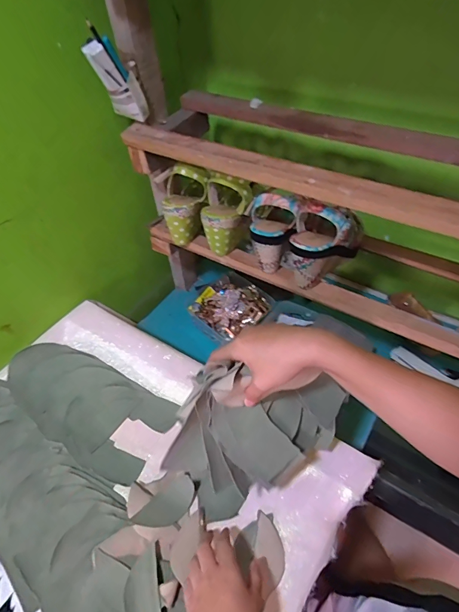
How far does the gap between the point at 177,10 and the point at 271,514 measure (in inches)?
35.04

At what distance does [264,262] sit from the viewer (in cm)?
64.1

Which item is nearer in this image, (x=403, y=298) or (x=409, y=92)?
(x=403, y=298)

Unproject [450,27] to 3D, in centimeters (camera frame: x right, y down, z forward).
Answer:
(40.1, -50.4, 68.5)

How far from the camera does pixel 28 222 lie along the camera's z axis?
0.646 meters

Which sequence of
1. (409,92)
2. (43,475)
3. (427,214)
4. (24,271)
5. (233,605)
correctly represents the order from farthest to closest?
(409,92)
(24,271)
(43,475)
(427,214)
(233,605)

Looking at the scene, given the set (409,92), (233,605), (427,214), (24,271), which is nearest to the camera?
(233,605)

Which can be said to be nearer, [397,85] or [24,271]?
[24,271]

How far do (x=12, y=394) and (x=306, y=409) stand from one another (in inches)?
19.86

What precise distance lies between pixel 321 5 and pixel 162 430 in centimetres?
77.6

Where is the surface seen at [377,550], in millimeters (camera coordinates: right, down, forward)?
(411, 679, 1051)

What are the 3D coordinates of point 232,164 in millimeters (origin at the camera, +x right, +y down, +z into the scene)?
(5, -208, 556)

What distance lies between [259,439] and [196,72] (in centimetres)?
76.8

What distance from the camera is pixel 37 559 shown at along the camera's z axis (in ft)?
1.593

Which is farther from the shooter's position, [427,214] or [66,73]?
[66,73]

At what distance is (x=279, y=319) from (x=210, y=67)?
1.908 ft

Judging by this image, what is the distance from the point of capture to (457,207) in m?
0.434

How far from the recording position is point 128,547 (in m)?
0.489

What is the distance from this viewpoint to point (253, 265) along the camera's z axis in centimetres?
68.3

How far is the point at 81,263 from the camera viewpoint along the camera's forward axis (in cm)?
78.2

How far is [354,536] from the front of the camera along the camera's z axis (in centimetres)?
106.1

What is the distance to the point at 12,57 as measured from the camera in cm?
54.0

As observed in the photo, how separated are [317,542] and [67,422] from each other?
1.359 ft
